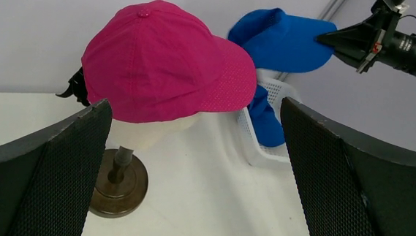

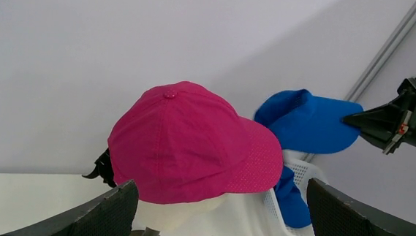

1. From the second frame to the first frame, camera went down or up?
Down.
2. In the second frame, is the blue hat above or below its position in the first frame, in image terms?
Below.
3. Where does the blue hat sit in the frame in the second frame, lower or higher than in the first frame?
Lower.
